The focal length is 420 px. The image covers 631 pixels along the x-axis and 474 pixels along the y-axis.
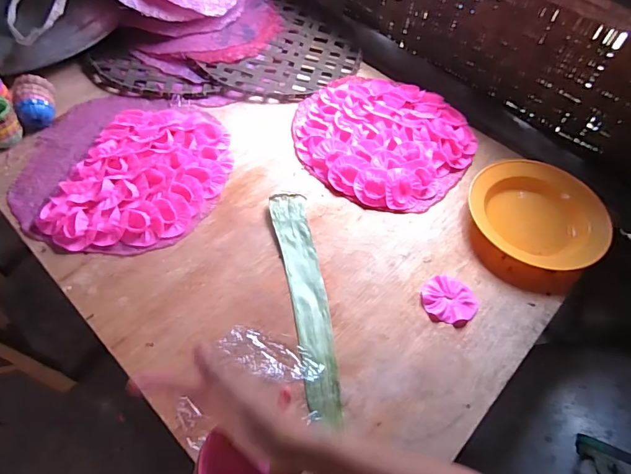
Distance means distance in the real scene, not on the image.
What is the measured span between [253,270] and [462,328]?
12.31 inches

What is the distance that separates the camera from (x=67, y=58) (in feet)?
2.668

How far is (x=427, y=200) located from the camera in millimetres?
720

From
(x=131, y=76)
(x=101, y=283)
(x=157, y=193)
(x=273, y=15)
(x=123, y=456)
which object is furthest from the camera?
(x=123, y=456)

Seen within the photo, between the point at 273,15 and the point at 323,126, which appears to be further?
the point at 273,15

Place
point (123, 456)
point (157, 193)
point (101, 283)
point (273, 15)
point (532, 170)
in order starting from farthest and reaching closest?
point (123, 456) → point (273, 15) → point (532, 170) → point (157, 193) → point (101, 283)

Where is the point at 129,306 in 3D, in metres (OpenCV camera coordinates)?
(-0.253, 0.095, 0.566)

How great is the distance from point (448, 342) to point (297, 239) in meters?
0.265

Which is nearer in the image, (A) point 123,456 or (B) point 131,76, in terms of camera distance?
(B) point 131,76

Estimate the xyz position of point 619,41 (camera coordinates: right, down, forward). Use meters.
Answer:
(0.505, -0.324, 0.694)

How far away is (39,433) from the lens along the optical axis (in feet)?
4.310

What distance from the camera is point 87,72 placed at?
84.9cm

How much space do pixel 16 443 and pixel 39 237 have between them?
107.3cm

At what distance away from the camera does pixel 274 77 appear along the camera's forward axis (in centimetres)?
85.3

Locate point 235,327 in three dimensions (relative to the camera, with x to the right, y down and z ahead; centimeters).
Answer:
(-10.8, 12.2, 56.4)

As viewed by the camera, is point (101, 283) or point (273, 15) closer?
point (101, 283)

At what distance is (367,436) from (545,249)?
1.363 ft

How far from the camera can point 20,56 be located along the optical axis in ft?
2.502

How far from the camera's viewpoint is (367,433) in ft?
1.644

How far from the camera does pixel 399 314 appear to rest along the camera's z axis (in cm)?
59.6

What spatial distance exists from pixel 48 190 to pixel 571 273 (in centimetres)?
82.6

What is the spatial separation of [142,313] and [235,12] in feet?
2.319

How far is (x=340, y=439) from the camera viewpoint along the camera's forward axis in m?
0.500
